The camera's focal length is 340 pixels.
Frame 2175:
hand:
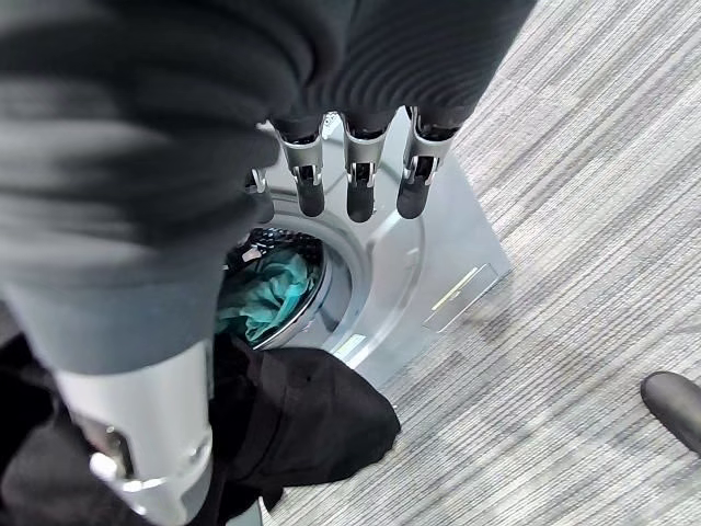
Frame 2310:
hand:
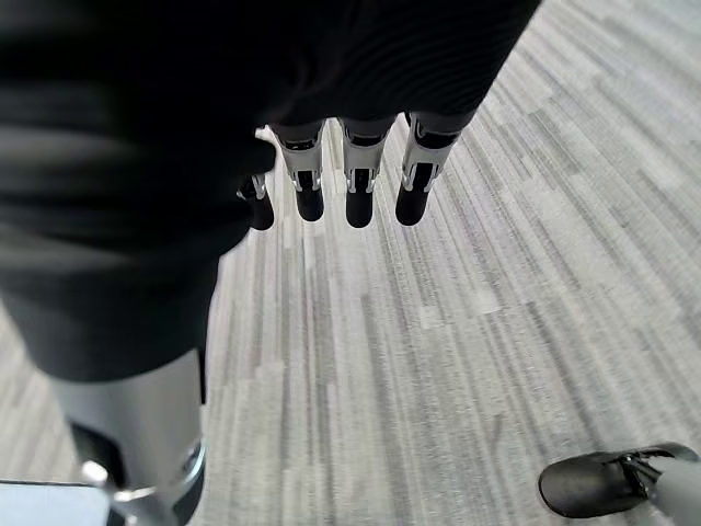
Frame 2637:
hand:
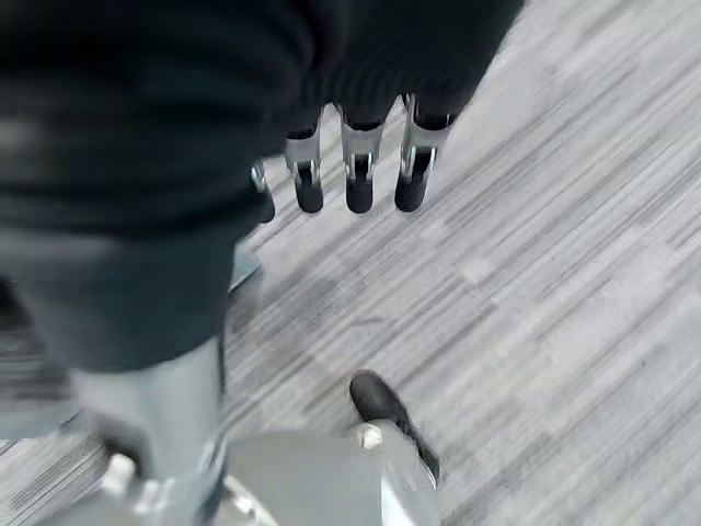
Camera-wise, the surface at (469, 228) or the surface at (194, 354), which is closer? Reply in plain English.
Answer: Looking at the surface at (469, 228) and the surface at (194, 354), what sits nearer the lens is the surface at (194, 354).
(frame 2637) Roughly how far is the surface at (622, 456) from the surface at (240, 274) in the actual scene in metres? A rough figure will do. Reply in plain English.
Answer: The surface at (622, 456) and the surface at (240, 274) are 0.69m apart.
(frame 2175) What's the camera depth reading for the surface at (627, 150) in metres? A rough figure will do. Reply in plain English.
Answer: The surface at (627, 150) sits 0.56m from the camera.
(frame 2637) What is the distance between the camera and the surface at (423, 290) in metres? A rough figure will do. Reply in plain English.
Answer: From where the picture was taken, the surface at (423, 290) is about 0.62m away.
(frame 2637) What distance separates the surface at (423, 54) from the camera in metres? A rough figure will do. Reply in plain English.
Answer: The picture puts the surface at (423, 54) at a depth of 0.06m.
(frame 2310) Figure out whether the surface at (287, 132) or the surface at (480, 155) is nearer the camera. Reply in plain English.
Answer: In the comparison between the surface at (480, 155) and the surface at (287, 132), the closer to the camera is the surface at (287, 132).
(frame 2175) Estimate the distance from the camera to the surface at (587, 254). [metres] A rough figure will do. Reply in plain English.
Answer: The surface at (587, 254) has a depth from the camera of 0.56m.
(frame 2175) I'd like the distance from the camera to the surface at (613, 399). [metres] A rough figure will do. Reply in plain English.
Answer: The picture puts the surface at (613, 399) at a depth of 0.51m.
